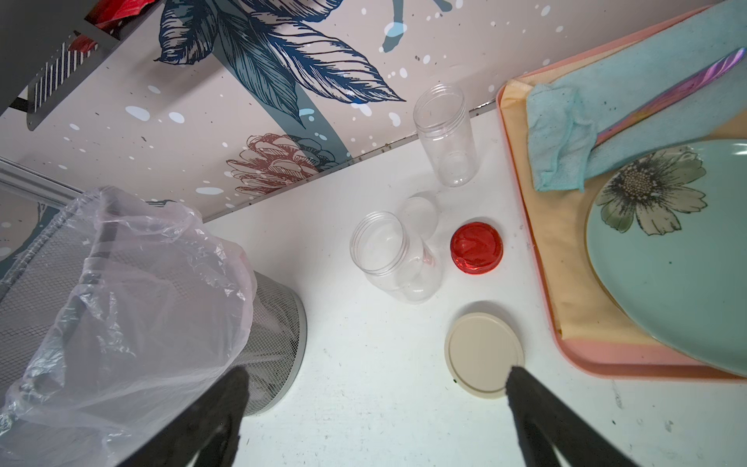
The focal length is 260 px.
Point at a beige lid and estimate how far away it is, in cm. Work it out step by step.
Position in the image: (483, 347)
Opposite edges: (461, 386), (503, 321)
Size in pixels = sqrt((503 - 461)**2 + (386 - 321)**2) = 77 px
Real size ~ 8.0 cm
Depth = focal length * real size / size in pixels = 260 * 8.0 / 77 = 27.0 cm
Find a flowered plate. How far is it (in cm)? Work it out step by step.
Position in the image: (667, 215)
Opposite edges: (666, 149), (666, 344)
Size in pixels = 344 - 149 = 195 px
Real size ~ 18.1 cm
Depth = focal length * real size / size in pixels = 260 * 18.1 / 195 = 24.1 cm
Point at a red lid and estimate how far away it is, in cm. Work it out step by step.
Position in the image: (476, 240)
Opposite edges: (471, 222), (481, 273)
Size in pixels = sqrt((481 - 471)**2 + (273 - 222)**2) = 52 px
Real size ~ 6.3 cm
Depth = focal length * real size / size in pixels = 260 * 6.3 / 52 = 31.5 cm
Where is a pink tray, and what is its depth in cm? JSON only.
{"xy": [603, 359], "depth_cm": 24.6}
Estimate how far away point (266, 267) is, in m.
0.510
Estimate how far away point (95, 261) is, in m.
0.191
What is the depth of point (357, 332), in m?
0.373
